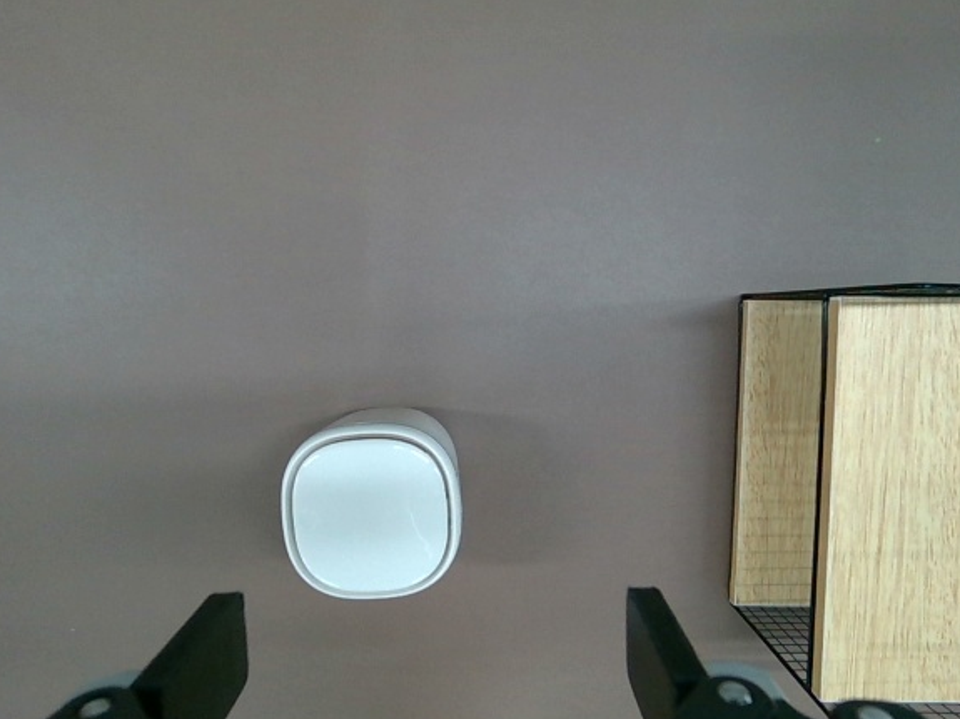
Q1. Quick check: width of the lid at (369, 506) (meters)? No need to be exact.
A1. Something like 0.12 meters.

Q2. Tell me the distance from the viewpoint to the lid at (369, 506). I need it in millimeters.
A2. 474 millimeters.

